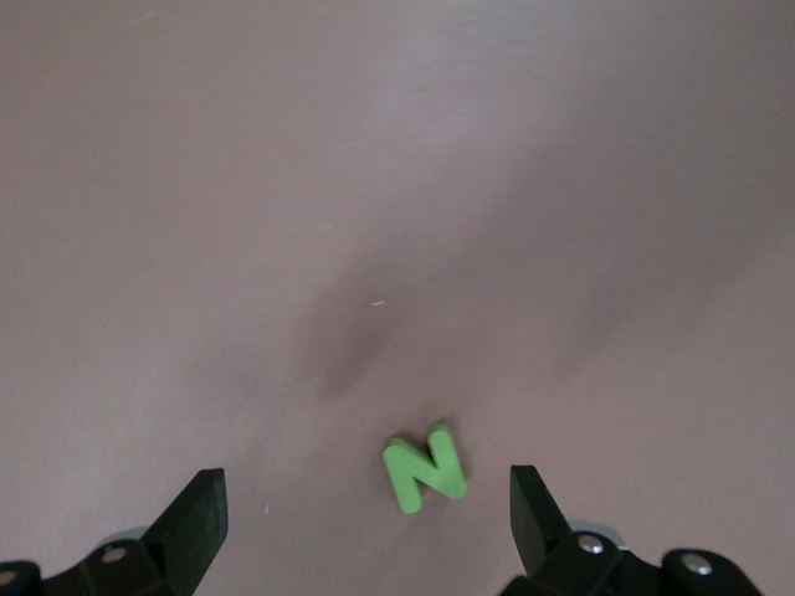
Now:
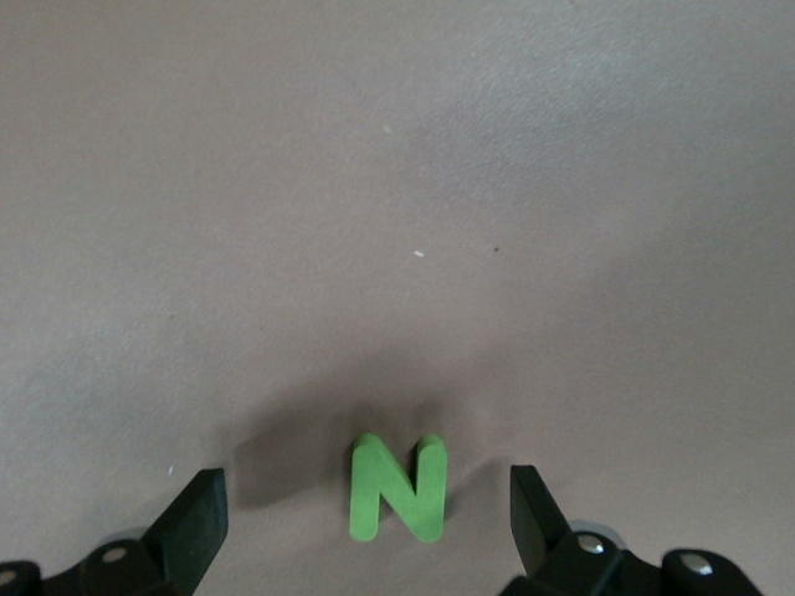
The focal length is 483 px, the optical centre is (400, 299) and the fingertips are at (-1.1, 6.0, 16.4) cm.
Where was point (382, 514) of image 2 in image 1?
[421, 490]
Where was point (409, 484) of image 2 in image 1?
[430, 464]
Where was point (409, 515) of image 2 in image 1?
[437, 484]
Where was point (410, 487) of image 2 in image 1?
[432, 465]
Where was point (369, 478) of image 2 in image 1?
[401, 468]
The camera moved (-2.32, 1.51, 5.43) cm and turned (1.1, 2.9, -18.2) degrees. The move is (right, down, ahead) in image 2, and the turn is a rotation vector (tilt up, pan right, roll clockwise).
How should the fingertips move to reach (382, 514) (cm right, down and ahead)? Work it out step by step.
In image 1: (421, 490)
Lens distortion: small
With the camera's turn undone = (421, 490) rotated by (-1.1, -2.9, 18.2) degrees = (334, 494)
Disparity in x = 334 - 382 = -48 px
Pixels from centre = 334 - 400 = -66 px
Depth = (focal length * move right - pixels from centre * move ahead) / disparity = (483 * (-2.32) - (-66) * 5.43) / (-48) = (-1120.56 - (-358.38)) / (-48) = -762.18 / (-48) = 15.9 cm
Right of the camera = (x - centre x) * depth / focal length = (382 - 400) * 15.9 / 483 = -0.6 cm
Down from the camera = (y - centre y) * depth / focal length = (514 - 299) * 15.9 / 483 = 7.1 cm
Offset = (right, down, depth) - fingertips = (-0.6, 7.1, 15.9) - (-1.1, 6.0, 16.4) = (0.5, 1.1, -0.5) cm
Between the fingers? maybe
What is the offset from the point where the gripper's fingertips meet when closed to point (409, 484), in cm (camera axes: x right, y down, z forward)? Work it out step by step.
In image 1: (430, 464)
Lens distortion: small
With the camera's turn undone = (430, 464) rotated by (-1.1, -2.9, 18.2) degrees = (351, 472)
Disparity in x = 351 - 409 = -58 px
Pixels from centre = 351 - 400 = -49 px
Depth = (focal length * move right - pixels from centre * move ahead) / disparity = (483 * (-2.32) - (-49) * 5.43) / (-58) = (-1120.56 - (-266.07)) / (-58) = -854.49 / (-58) = 14.7 cm
Right of the camera = (x - centre x) * depth / focal length = (409 - 400) * 14.7 / 483 = 0.3 cm
Down from the camera = (y - centre y) * depth / focal length = (484 - 299) * 14.7 / 483 = 5.6 cm
Offset = (right, down, depth) - fingertips = (0.3, 5.6, 14.7) - (-1.1, 6.0, 16.4) = (1.4, -0.4, -1.7) cm
Between the fingers? yes
